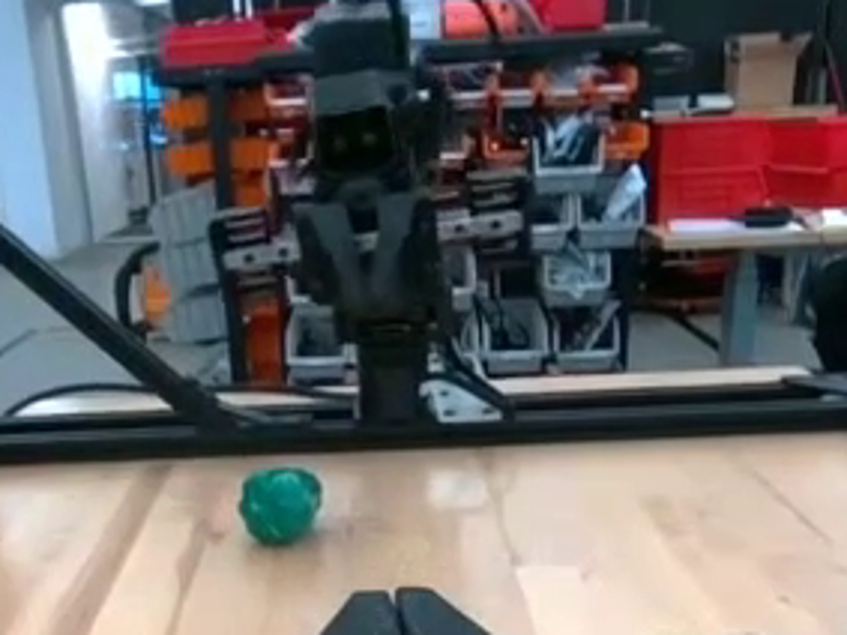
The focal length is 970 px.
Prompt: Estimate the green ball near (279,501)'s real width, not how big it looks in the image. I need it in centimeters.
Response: 4.8 centimeters.

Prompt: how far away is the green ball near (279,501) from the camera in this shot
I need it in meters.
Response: 0.588 meters.

